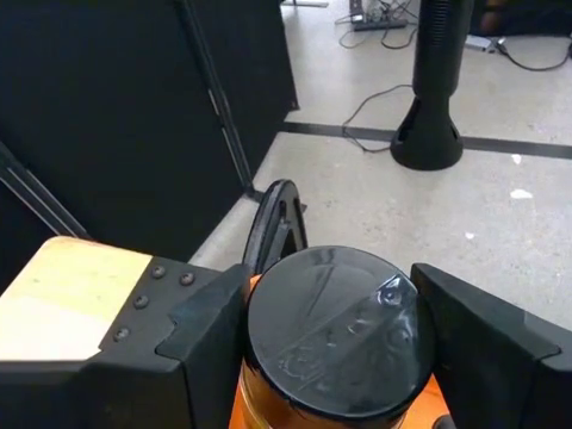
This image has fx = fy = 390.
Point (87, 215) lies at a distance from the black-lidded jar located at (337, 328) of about 888 millimetres.
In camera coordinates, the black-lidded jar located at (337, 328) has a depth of 88 millimetres.
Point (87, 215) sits 853 millimetres from the camera.
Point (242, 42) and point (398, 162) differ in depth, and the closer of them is point (242, 42).
